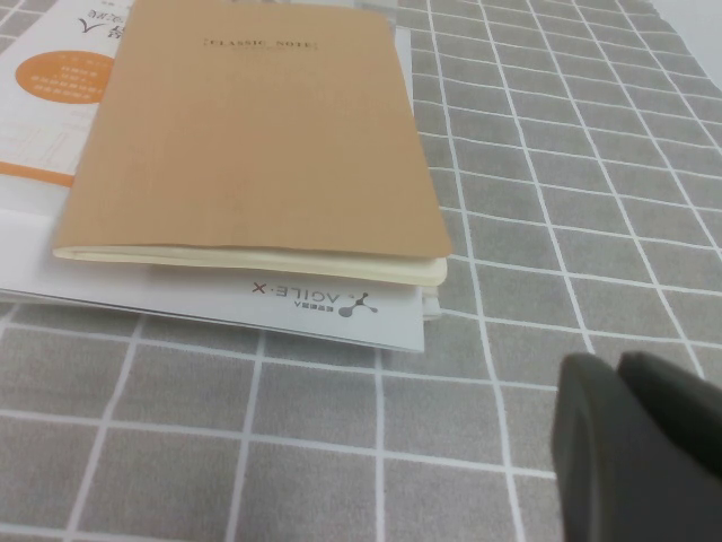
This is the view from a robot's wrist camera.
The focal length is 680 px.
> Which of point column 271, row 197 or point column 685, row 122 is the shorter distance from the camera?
point column 271, row 197
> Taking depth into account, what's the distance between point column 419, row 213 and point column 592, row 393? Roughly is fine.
~173 mm
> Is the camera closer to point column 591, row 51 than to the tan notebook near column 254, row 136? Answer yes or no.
no
